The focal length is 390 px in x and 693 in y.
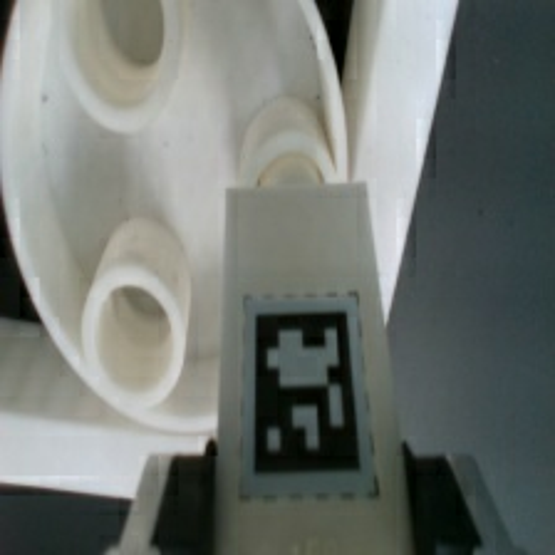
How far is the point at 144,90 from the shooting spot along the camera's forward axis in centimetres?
11.7

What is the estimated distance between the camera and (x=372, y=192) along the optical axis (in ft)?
0.40

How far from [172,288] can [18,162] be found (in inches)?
1.91

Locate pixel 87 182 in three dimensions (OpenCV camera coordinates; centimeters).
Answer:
(-6.6, -1.8, 13.5)

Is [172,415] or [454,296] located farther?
[454,296]

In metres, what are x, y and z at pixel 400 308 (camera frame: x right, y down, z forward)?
(0.052, 0.009, 0.173)

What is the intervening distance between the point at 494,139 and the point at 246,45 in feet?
0.32

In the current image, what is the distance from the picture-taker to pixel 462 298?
0.17m

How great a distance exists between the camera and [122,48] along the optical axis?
0.409 feet

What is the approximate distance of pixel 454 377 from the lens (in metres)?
0.19

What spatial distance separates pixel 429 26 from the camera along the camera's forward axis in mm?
107

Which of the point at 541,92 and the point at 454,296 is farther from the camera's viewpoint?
the point at 454,296

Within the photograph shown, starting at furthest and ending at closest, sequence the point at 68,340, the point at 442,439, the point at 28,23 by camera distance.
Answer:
1. the point at 442,439
2. the point at 68,340
3. the point at 28,23

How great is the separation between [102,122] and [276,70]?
0.05m

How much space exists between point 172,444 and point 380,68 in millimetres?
104

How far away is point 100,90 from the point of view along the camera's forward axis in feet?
0.36

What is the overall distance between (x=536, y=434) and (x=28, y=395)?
0.23 meters

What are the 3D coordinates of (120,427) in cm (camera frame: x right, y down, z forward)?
(-5.9, 3.2, 14.4)

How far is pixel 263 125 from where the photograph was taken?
0.410 feet

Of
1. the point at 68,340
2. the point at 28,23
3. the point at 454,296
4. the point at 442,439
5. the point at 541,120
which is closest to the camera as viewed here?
the point at 28,23

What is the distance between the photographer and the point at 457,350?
0.600ft

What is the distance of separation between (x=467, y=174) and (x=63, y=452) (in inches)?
6.50

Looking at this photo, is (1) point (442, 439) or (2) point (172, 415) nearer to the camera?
(2) point (172, 415)
